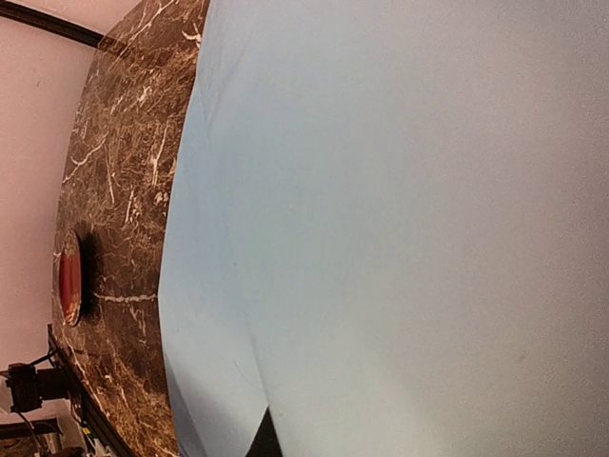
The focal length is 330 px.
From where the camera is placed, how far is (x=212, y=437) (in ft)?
0.744

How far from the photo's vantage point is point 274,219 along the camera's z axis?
20.5 cm

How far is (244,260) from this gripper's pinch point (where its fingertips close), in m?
0.132

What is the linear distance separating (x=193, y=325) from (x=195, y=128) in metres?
0.169

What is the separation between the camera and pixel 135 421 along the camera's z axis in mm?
314

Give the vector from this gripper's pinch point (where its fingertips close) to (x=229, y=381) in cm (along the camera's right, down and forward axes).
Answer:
(-4.9, 5.9, 12.4)

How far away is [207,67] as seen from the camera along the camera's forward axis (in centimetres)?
27.3

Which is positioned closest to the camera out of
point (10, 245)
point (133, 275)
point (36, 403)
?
point (133, 275)

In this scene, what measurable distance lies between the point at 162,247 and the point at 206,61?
0.182 m

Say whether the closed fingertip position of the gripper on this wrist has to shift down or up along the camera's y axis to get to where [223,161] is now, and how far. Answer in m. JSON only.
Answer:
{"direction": "up", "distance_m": 0.103}

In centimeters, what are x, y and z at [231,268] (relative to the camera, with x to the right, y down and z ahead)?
(-4.5, 2.7, 22.4)

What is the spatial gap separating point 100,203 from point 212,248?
0.922ft

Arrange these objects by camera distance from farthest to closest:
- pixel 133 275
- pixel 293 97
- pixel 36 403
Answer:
pixel 36 403, pixel 133 275, pixel 293 97

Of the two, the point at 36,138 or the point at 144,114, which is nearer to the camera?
the point at 144,114

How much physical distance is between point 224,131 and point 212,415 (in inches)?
8.93

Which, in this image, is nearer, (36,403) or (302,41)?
(302,41)

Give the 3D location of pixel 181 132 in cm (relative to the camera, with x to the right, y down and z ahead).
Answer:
(-10.9, -9.2, 28.9)

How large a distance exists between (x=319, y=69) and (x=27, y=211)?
2.432 feet

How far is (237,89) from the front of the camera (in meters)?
0.241

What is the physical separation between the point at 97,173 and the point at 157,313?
281 millimetres

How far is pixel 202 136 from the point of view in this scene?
263mm

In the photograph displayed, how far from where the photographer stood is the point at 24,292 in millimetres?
578

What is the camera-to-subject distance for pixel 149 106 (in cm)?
34.5

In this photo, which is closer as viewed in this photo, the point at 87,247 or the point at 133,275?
the point at 133,275

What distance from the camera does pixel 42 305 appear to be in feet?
2.007

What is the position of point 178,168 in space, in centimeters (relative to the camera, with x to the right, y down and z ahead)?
(-10.7, -5.5, 28.0)
